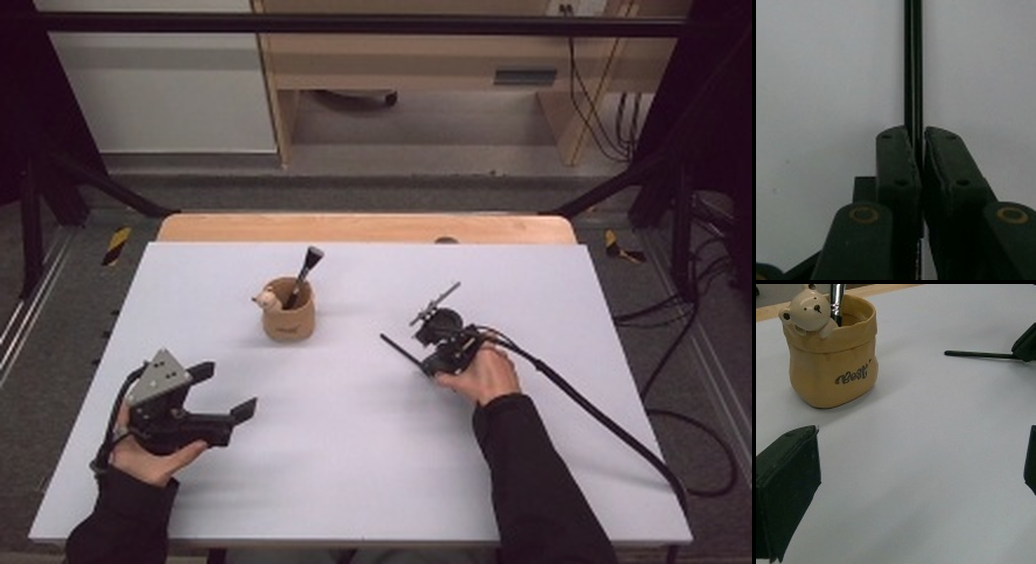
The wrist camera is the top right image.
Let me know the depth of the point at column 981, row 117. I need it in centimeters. 12.0 cm
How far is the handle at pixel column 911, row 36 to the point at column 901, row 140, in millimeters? 46 mm
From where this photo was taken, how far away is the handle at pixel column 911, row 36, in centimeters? 12.0 cm
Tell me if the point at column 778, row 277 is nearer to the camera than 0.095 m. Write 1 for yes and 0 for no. 1
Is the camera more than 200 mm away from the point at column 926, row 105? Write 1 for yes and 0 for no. 0
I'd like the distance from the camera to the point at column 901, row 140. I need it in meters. 0.091 m
